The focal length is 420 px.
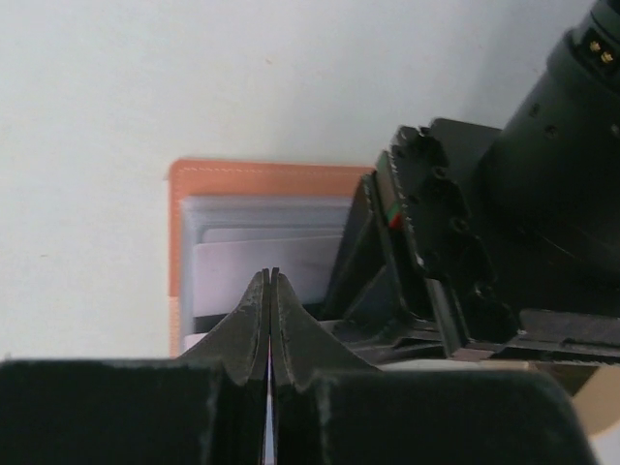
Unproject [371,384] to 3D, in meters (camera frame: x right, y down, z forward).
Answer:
(0.005, 0.012, 0.033)

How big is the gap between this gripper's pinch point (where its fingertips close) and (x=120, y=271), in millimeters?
64

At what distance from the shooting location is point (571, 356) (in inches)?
5.23

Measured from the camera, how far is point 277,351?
0.080 meters

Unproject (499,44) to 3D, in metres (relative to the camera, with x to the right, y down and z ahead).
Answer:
(0.087, -0.087, 0.200)

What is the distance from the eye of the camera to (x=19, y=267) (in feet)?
0.490

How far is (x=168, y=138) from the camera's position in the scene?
157 mm

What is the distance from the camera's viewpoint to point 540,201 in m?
0.105

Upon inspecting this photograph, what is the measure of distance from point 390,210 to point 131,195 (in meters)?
0.099

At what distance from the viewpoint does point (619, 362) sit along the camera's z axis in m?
0.138

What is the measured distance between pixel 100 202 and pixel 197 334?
0.064 metres

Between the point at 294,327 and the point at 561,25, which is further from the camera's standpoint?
the point at 561,25

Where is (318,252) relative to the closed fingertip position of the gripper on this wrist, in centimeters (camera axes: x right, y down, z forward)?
(1.8, -0.9, 2.2)

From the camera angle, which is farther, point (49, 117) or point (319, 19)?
point (319, 19)

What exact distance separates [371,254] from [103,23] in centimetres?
12.4

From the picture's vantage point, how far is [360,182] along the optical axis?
154 millimetres

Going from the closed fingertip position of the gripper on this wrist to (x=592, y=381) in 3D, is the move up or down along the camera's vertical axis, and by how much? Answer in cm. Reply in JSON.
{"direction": "down", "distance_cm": 7.0}

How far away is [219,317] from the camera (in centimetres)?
16.6

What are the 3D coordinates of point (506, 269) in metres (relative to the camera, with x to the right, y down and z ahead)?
(0.046, 0.009, 0.103)

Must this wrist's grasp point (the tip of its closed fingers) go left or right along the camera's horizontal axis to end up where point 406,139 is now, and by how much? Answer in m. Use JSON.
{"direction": "right", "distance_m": 0.045}

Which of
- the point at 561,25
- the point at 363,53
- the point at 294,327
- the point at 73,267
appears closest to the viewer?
the point at 294,327

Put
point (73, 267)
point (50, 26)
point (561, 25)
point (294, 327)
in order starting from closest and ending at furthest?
1. point (294, 327)
2. point (50, 26)
3. point (73, 267)
4. point (561, 25)

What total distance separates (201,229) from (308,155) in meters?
0.058

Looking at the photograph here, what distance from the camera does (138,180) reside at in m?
0.157

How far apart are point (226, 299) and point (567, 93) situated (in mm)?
126

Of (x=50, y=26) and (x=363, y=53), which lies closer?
(x=50, y=26)

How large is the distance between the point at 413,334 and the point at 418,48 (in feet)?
0.427
